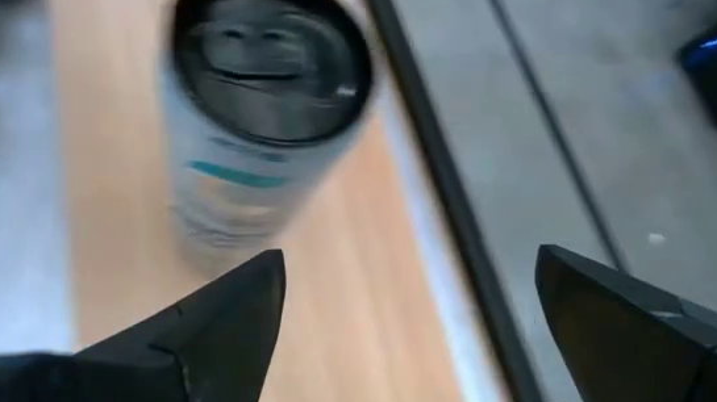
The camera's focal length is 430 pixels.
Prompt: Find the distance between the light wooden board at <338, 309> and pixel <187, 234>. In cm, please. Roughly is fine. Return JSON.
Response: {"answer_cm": 9}

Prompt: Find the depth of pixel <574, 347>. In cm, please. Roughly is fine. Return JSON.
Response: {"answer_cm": 9}

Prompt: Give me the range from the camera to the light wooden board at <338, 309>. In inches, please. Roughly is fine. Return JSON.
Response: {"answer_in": 10}

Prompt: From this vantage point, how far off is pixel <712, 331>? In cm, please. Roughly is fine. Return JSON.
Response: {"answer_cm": 6}

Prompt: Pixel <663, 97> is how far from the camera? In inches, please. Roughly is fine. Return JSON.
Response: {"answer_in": 82}

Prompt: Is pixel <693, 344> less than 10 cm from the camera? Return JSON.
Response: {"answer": true}

